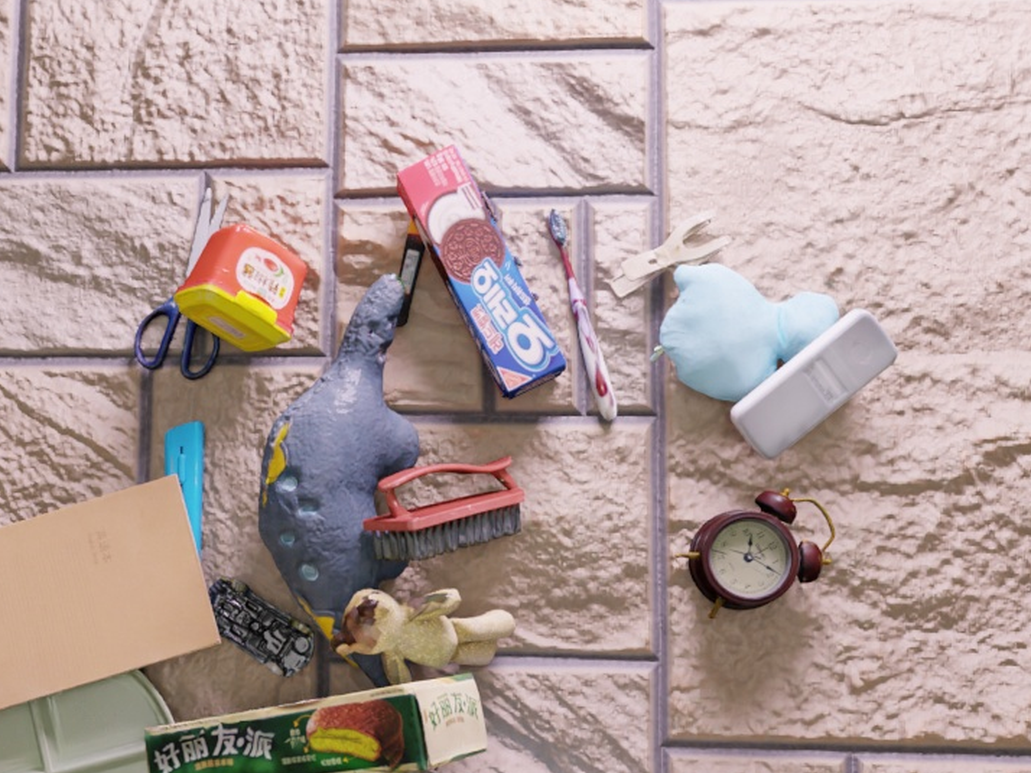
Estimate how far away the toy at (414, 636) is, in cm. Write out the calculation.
Opposite edges: (335, 634), (512, 634)
Physical span parallel to the image plane ≈ 13.9 cm
Span in the image = 512 - 335 = 177 px
Focal length ≈ 1320 px
Distance from the camera = focal length * physical span / span in the image = 1320 * 13.9 / 177 = 103.7 cm
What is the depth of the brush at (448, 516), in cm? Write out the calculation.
Opposite edges: (364, 530), (520, 487)
Physical span parallel to the image plane ≈ 12.9 cm
Span in the image = sqrt((520 - 364)^2 + (530 - 487)^2) = 162 px
Distance from the camera = focal length * physical span / span in the image = 1320 * 12.9 / 162 = 105.1 cm
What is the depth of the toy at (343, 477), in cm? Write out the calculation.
Opposite edges: (369, 286), (327, 642)
Physical span parallel to the image plane ≈ 29.2 cm
Span in the image = sqrt((369 - 327)^2 + (642 - 286)^2) = 358 px
Distance from the camera = focal length * physical span / span in the image = 1320 * 29.2 / 358 = 107.7 cm
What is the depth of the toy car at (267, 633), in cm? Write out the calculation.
Opposite edges: (208, 590), (311, 658)
Physical span parallel to the image plane ≈ 10.3 cm
Span in the image = sqrt((311 - 208)^2 + (658 - 590)^2) = 123 px
Distance from the camera = focal length * physical span / span in the image = 1320 * 10.3 / 123 = 110.5 cm
